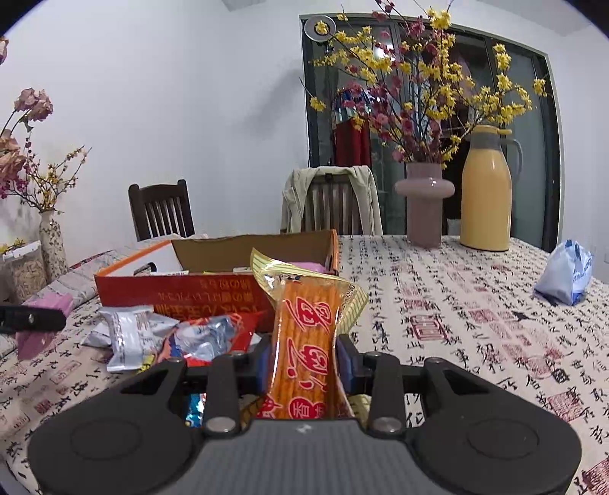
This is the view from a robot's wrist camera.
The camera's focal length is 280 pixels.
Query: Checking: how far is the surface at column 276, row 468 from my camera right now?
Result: 0.04 m
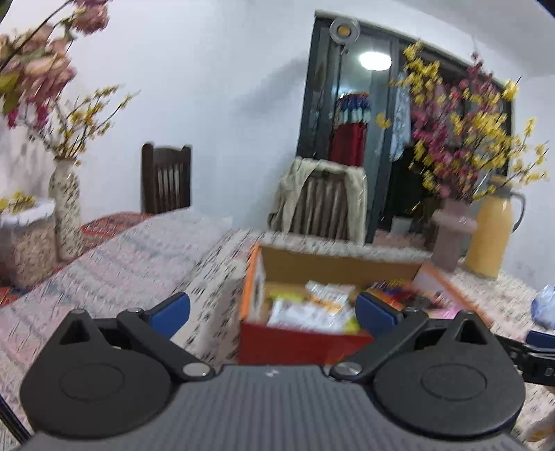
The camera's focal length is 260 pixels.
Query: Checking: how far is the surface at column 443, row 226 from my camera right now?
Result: 0.62 m
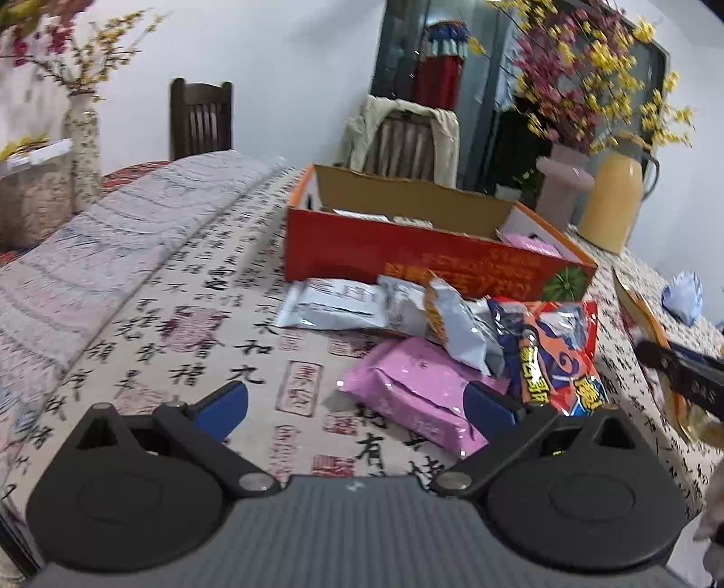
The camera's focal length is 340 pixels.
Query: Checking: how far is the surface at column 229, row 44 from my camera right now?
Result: 0.95 m
